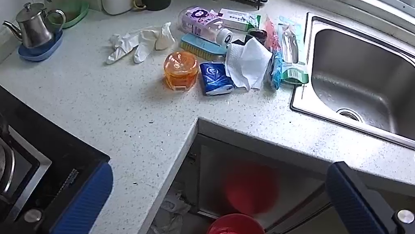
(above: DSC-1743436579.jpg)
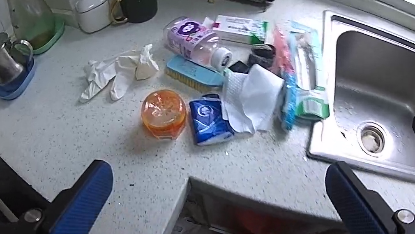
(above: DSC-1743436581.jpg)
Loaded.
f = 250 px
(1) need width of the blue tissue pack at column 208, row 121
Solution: About 0.049 meters.
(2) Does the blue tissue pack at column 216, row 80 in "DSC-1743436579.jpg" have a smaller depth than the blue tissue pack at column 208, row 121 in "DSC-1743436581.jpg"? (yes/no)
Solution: No.
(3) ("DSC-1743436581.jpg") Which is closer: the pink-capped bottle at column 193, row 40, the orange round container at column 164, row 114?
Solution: The orange round container.
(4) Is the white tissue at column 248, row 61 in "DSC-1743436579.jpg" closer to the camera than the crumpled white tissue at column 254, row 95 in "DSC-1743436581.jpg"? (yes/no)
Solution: No.
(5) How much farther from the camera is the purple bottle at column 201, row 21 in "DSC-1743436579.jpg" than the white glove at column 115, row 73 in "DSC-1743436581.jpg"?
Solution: 0.122 meters.
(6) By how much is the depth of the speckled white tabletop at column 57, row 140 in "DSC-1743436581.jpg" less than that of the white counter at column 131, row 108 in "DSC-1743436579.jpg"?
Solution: 0.078 meters.
